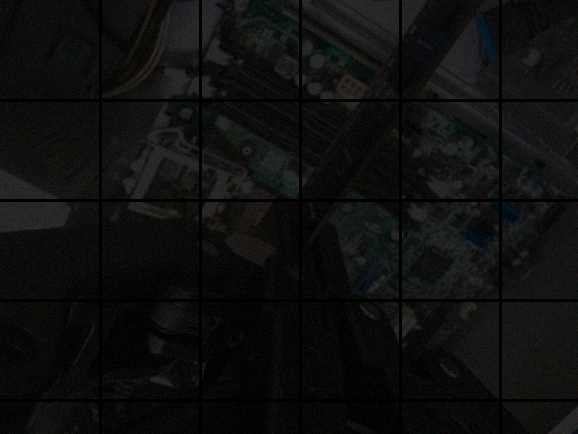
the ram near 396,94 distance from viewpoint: 14.4 centimeters
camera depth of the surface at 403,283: 40.5 centimeters
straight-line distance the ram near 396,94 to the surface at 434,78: 23.5 centimeters
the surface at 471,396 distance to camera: 10.7 centimeters
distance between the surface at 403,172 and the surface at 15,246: 30.5 centimeters
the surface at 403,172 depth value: 36.6 centimeters
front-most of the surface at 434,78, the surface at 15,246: The surface at 15,246
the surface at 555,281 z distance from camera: 35.2 centimeters
